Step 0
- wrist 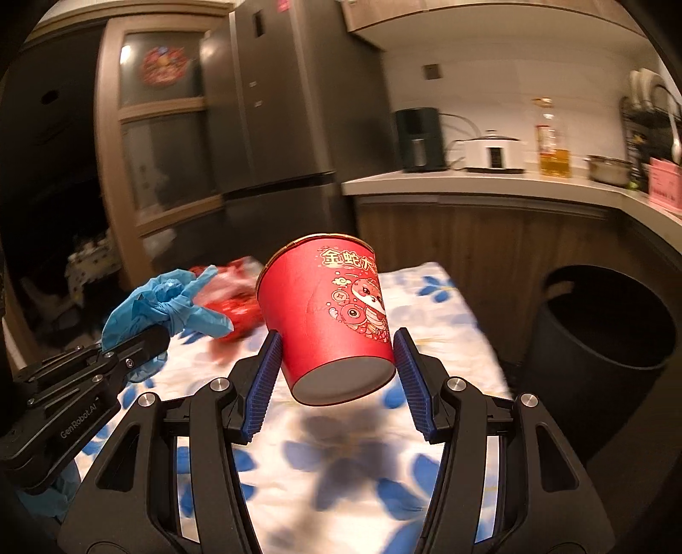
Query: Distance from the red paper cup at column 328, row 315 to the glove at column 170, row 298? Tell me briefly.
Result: Best guess: 10.6 cm.
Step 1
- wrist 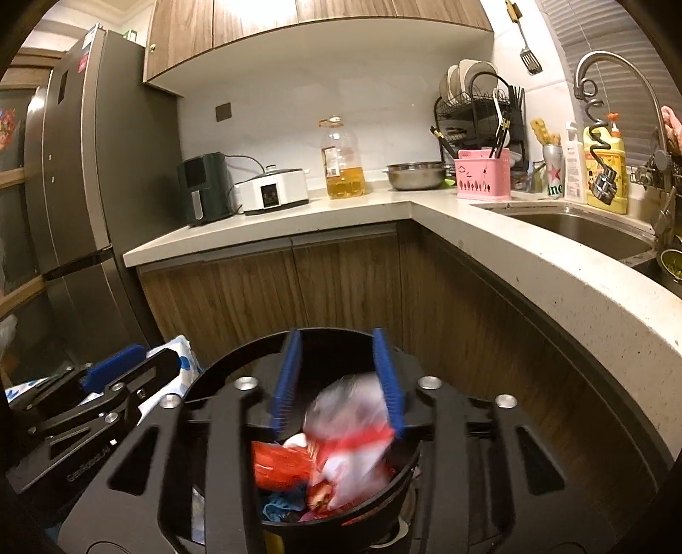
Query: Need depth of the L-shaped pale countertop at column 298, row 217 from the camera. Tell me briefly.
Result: Around 67.0 cm.
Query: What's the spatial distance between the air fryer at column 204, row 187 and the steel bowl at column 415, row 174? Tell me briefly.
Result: Just about 86.5 cm.
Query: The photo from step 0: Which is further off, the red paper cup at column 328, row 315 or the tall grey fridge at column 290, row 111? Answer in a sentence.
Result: The tall grey fridge is the more distant one.
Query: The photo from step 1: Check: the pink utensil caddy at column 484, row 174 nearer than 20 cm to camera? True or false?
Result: False
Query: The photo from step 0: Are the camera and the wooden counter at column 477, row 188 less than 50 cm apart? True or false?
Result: False
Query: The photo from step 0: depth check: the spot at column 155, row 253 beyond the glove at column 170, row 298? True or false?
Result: True
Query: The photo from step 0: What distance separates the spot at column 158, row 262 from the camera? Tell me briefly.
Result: Roughly 110.5 cm.
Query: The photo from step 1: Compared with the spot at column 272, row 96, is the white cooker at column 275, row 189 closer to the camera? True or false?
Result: True
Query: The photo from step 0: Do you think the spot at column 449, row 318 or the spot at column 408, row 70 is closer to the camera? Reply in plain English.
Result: The spot at column 449, row 318, by the look of it.
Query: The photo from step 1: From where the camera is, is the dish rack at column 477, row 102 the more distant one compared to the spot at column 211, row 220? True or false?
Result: False
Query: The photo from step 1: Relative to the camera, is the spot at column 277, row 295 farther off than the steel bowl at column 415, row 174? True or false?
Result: False
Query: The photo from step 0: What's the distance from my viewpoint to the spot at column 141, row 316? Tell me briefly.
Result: 12.4 cm from the camera.
